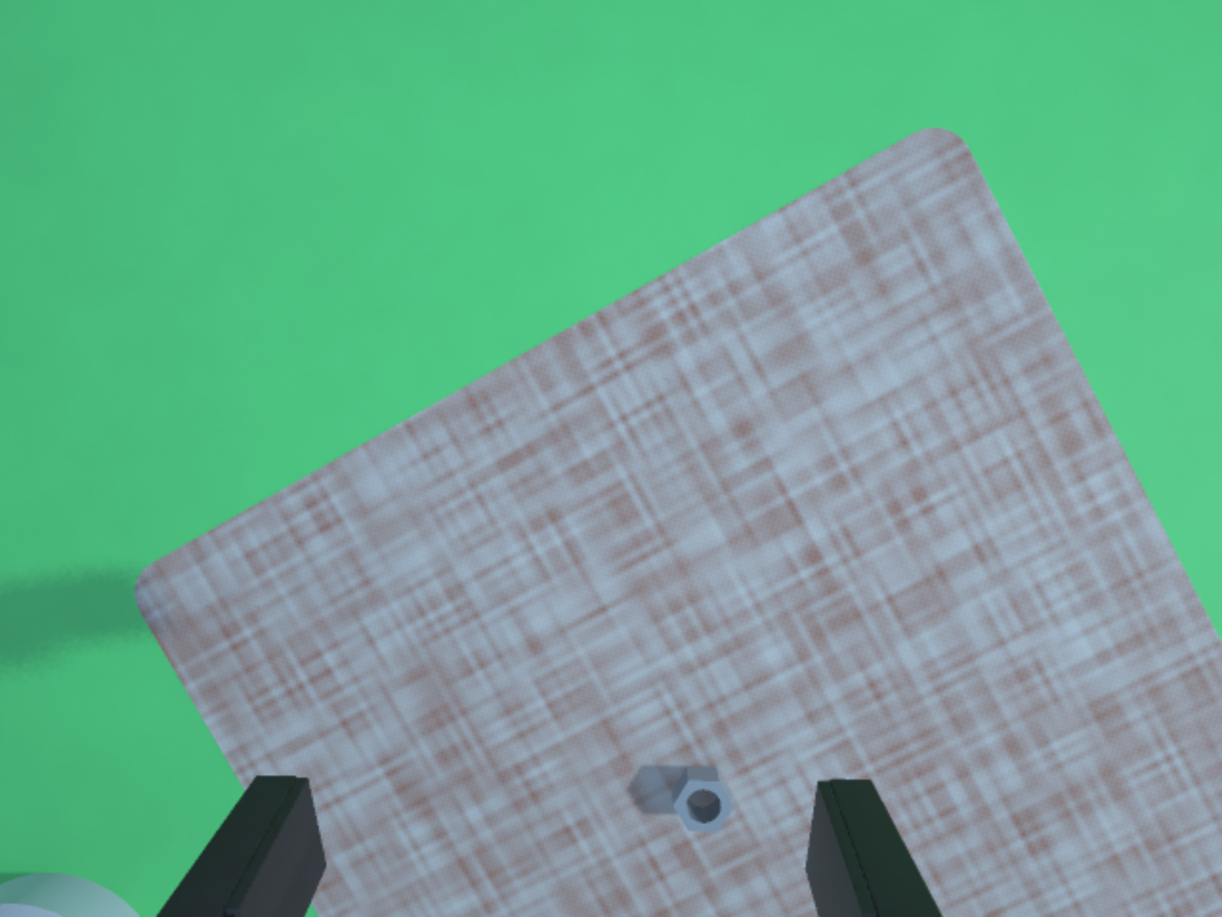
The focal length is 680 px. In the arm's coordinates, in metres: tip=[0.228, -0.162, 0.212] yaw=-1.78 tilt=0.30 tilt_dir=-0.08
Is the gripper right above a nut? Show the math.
Nut: pixel (709, 812)
Where the gripper would land: (603, 617)
Error right in the picture ≈ 0.041 m
Error up in the picture ≈ -0.072 m
Picture right, in the arm's axes = (cos(yaw), sin(yaw)) = (cos(-1.78), sin(-1.78)) = (-0.208, -0.978)
Picture up, in the arm's axes = (-sin(yaw), cos(yaw)) = (0.978, -0.208)
Move = error right × picture right + error up × picture up = 0.041 × (-0.208, -0.978) + (-0.072) × (0.978, -0.208) = (-0.079, -0.025) m
Target = tip + move = (0.228, -0.162) + (-0.079, -0.025) = (0.149, -0.187) m
Length of the move = √((-0.079)² + (-0.025)²) = 0.083 m
Lined up (within 0.02 m)? 0.083 ≥ 0.02, so no
